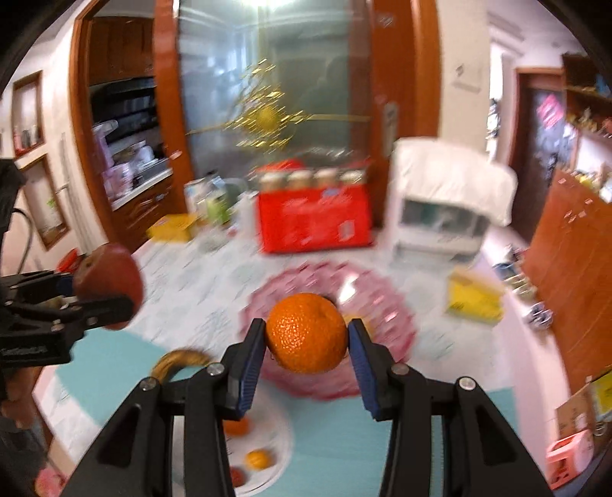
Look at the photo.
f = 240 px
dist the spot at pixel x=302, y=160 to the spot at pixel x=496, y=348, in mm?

698 mm.

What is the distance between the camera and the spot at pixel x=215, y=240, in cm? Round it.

63 cm.

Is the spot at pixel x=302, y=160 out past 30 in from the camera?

No.

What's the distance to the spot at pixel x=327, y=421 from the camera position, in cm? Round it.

28 cm.

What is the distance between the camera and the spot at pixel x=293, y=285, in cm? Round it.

44 cm.

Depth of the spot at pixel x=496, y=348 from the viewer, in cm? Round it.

33 cm.

